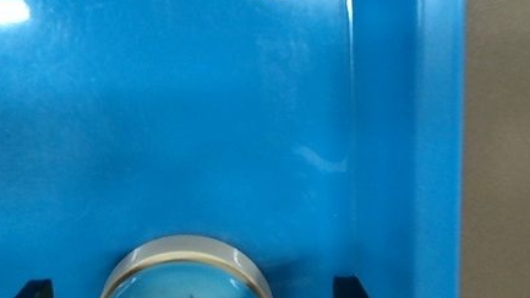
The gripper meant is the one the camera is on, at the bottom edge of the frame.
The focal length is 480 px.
> how do i move the hand so it points straight at the blue tray at 116,34, left/right and up/down
Answer in m. Count left and up as positive.
(+0.025, +0.086)
> How far is the blue tray at 116,34 from where the picture was taken? Answer in m.
0.156
